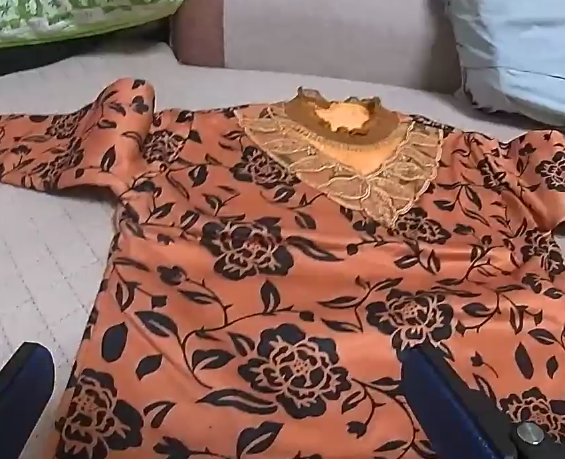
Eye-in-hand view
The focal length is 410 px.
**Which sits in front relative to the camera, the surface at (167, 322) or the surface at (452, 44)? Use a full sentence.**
Between the surface at (167, 322) and the surface at (452, 44), the lens is nearest to the surface at (167, 322).

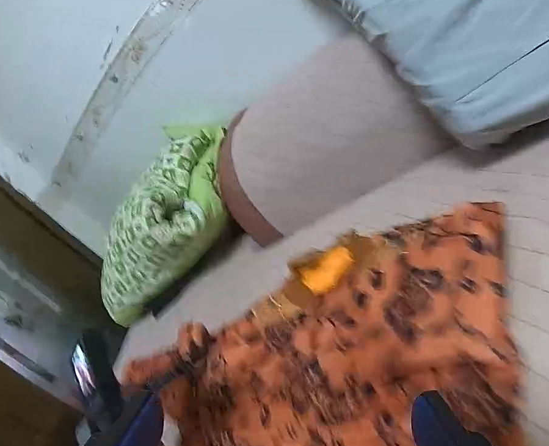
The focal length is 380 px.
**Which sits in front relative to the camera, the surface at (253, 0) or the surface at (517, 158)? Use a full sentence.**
Between the surface at (253, 0) and the surface at (517, 158), the lens is nearest to the surface at (517, 158).

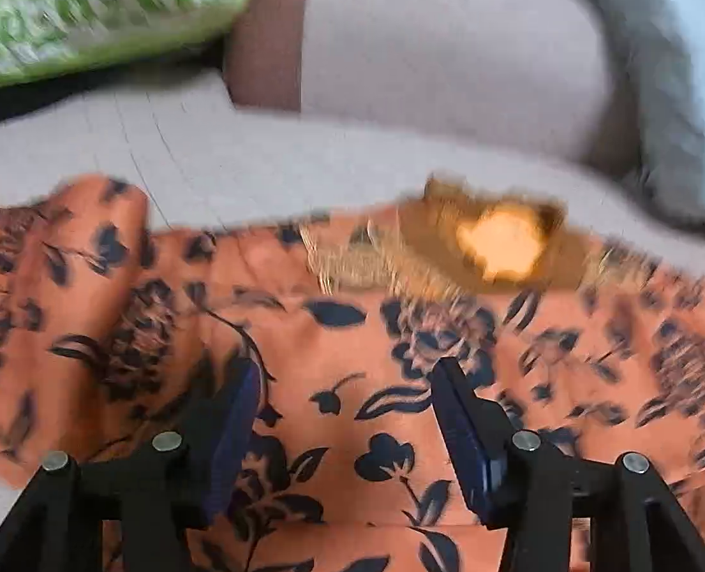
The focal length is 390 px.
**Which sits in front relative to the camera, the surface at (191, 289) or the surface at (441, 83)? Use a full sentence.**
Between the surface at (191, 289) and the surface at (441, 83), the lens is nearest to the surface at (191, 289).

